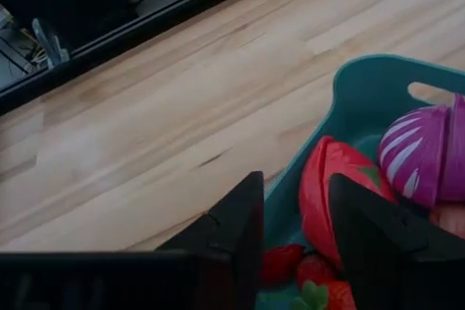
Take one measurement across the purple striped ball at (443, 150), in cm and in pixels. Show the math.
Real span ≈ 4.4 cm
Edges: (427, 106), (462, 200)
Span in pixels = sqrt((462 - 427)^2 + (200 - 106)^2) = 100 px
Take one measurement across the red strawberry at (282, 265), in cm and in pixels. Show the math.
Real span ≈ 1.7 cm
Edges: (282, 246), (282, 283)
Span in pixels = 283 - 246 = 37 px
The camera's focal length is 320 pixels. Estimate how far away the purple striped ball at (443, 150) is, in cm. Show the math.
Distance = focal length * real span / span in pixels = 320 * 4.4 / 100 = 14.1 cm
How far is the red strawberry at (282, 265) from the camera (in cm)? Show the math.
Distance = focal length * real span / span in pixels = 320 * 1.7 / 37 = 14.7 cm
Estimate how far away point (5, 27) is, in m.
2.654
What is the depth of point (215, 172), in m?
0.233
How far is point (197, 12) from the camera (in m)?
0.373
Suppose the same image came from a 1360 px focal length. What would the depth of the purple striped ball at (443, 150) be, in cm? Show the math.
Distance = focal length * real span / span in pixels = 1360 * 4.4 / 100 = 59.8 cm
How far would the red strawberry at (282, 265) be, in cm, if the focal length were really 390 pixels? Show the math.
Distance = focal length * real span / span in pixels = 390 * 1.7 / 37 = 17.9 cm
